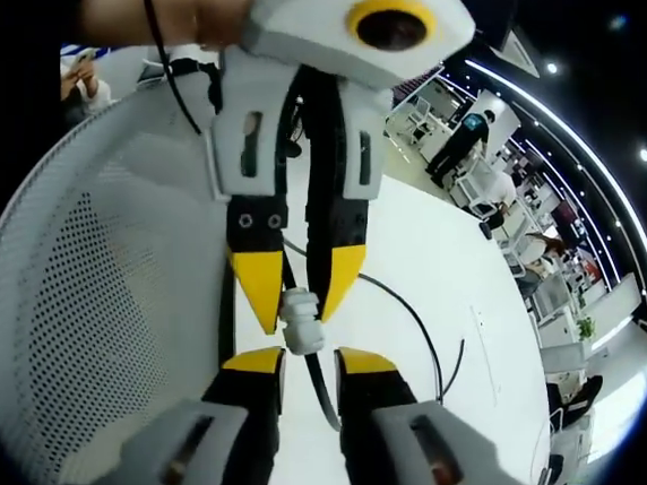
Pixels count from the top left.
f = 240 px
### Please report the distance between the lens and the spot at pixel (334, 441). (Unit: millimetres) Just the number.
220

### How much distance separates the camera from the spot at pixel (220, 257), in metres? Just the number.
0.311

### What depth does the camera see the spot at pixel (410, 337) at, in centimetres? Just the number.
37.6

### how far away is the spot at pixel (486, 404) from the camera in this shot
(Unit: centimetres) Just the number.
35.3

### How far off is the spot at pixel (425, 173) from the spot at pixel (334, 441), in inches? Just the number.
155.4

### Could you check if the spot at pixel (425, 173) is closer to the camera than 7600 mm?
Yes

